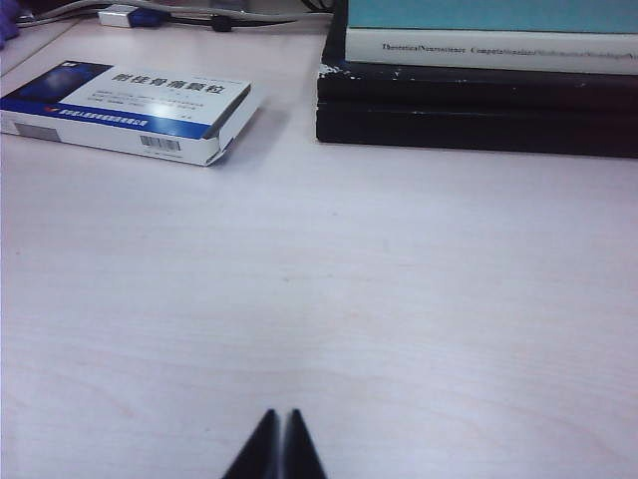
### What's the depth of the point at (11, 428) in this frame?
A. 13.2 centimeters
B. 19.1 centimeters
B. 19.1 centimeters

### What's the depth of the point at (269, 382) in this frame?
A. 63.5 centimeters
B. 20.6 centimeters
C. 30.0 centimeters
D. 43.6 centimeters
B. 20.6 centimeters

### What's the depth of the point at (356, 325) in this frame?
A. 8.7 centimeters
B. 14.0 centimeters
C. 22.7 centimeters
C. 22.7 centimeters

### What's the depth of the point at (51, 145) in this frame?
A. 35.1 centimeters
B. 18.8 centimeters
A. 35.1 centimeters

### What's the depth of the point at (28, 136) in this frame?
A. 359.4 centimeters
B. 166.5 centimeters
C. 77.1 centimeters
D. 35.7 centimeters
D. 35.7 centimeters

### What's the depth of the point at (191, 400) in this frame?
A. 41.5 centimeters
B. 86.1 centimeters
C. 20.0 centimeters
C. 20.0 centimeters

